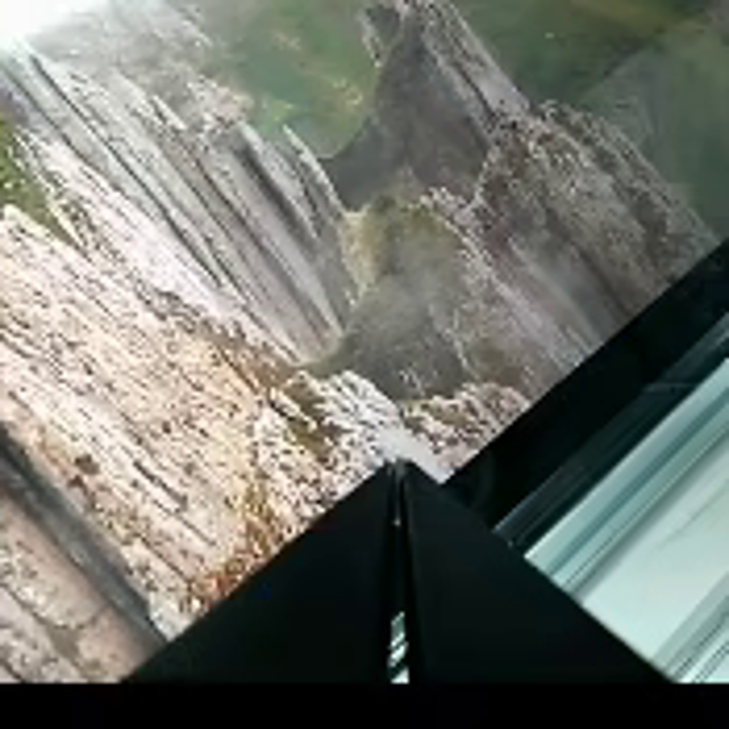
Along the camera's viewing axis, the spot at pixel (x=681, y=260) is 61.8 centimeters out.
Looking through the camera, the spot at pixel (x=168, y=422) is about 48.3 centimeters away.
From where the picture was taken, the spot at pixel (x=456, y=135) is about 55.7 centimeters away.
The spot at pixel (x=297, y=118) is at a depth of 52.0 centimeters.
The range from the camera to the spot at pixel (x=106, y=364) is 47.2 centimeters.
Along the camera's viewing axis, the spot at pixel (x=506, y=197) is 56.7 centimeters out.
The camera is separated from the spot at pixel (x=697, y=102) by 62.9 centimeters.
